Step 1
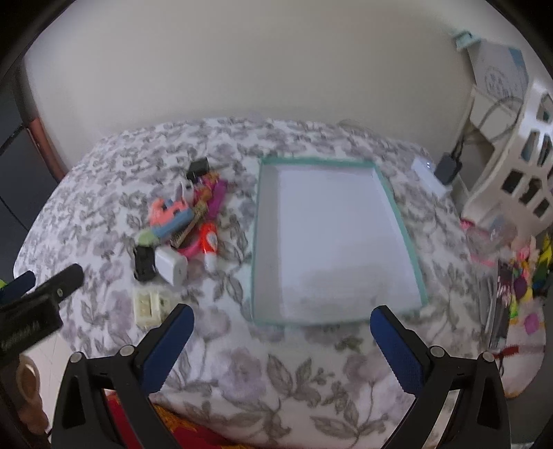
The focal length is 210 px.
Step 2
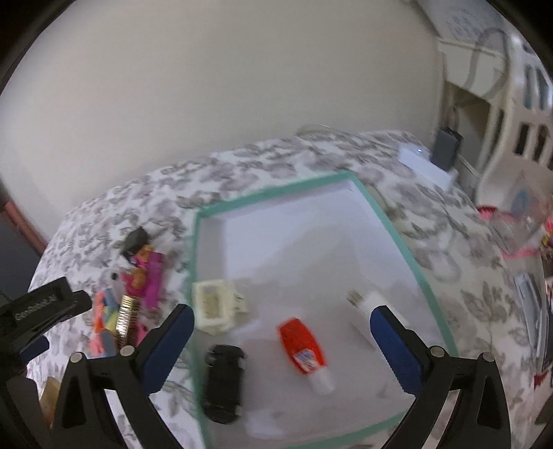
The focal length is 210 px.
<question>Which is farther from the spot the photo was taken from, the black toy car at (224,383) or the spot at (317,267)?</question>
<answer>spot at (317,267)</answer>
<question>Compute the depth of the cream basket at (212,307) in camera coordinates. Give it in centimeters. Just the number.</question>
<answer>19.8</answer>
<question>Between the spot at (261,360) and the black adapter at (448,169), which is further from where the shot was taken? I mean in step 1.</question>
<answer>black adapter at (448,169)</answer>
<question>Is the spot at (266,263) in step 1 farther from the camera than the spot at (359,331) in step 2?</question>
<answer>yes</answer>
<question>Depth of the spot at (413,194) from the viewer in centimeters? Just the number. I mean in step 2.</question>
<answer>27.8</answer>
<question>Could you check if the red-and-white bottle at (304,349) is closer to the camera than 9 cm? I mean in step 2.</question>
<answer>no</answer>
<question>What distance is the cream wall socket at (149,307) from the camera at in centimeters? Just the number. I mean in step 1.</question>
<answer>24.0</answer>
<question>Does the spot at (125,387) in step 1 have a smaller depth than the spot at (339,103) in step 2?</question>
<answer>yes</answer>
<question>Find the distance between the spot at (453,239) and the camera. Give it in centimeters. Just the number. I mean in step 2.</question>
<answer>21.8</answer>
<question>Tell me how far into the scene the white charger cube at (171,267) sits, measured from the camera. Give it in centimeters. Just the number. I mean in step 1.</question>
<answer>25.3</answer>
